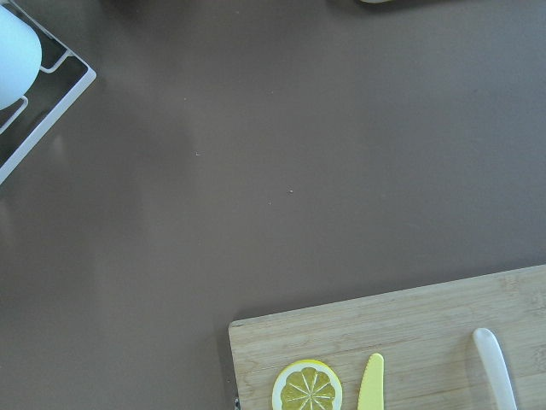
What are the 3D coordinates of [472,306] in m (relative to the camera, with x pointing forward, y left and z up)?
(0.339, -0.170, -0.084)

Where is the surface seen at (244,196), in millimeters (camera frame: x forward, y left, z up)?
(357, 26, 10)

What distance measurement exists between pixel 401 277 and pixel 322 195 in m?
0.101

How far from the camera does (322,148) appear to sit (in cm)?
36.3

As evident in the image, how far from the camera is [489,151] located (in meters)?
0.367

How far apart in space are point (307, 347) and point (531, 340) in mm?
192

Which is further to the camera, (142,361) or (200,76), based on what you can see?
(200,76)

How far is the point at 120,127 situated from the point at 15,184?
0.105 m

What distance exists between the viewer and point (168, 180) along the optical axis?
356 mm

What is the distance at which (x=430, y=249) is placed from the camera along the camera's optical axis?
1.175ft

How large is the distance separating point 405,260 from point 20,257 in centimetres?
34.1

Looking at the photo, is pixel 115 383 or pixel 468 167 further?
pixel 468 167

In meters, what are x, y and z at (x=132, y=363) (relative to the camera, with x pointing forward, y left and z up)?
(0.342, 0.121, -0.134)

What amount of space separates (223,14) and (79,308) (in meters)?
0.295

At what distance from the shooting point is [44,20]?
14.36 inches

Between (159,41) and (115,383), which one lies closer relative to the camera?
(115,383)

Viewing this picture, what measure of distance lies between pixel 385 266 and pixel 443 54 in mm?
207

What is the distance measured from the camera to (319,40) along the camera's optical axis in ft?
1.217

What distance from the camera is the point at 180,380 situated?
1.121ft

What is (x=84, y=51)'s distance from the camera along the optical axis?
363mm

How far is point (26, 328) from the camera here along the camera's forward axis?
0.342m
